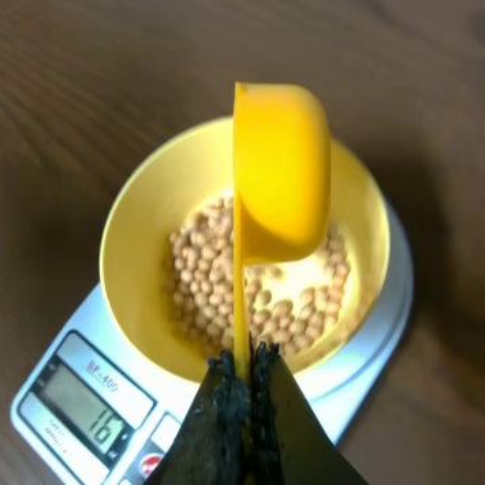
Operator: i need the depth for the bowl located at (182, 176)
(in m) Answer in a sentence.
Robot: The bowl located at (182, 176) has a depth from the camera of 0.215 m.
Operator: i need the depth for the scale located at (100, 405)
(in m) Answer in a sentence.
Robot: The scale located at (100, 405) has a depth from the camera of 0.230 m.
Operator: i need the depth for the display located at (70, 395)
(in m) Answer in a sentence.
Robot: The display located at (70, 395) has a depth from the camera of 0.236 m.
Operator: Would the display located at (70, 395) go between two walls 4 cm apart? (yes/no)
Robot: yes
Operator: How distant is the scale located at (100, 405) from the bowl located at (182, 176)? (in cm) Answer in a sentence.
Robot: The distance from the bowl located at (182, 176) to the scale located at (100, 405) is 12.6 cm.
